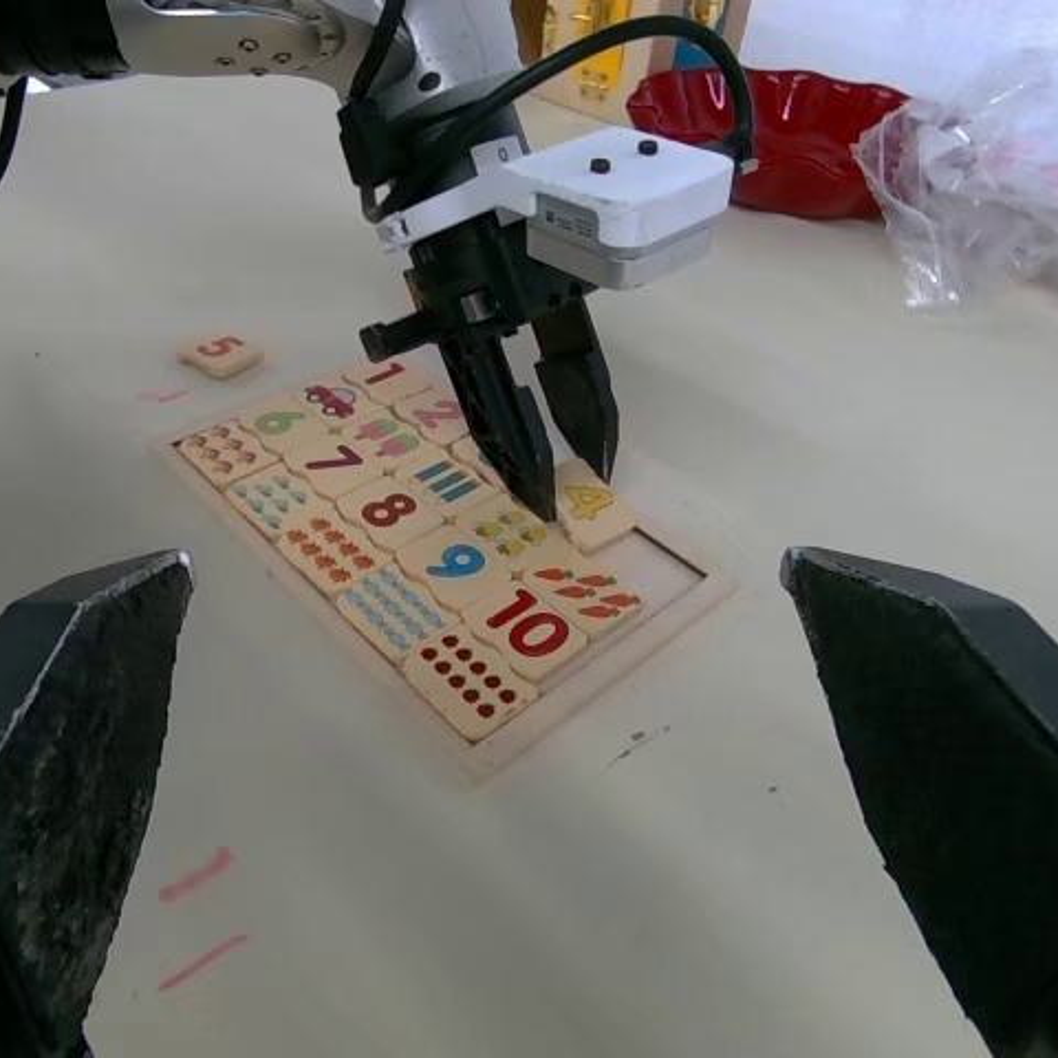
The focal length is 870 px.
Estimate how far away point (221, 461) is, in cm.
34.7
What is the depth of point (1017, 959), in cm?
6.5
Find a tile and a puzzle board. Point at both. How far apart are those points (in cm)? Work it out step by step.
Tile: at (461, 677), depth ≈ 26.8 cm
Puzzle board: at (349, 479), depth ≈ 33.8 cm
Gap in the image plane ≈ 7.6 cm
Depth gap = 33.8 - 26.8 = 7.0 cm
Total distance = √(gap in the image plane² + depth gap²) = √(7.6² + 7.0²) = 10.3 cm
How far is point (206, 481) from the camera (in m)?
0.341
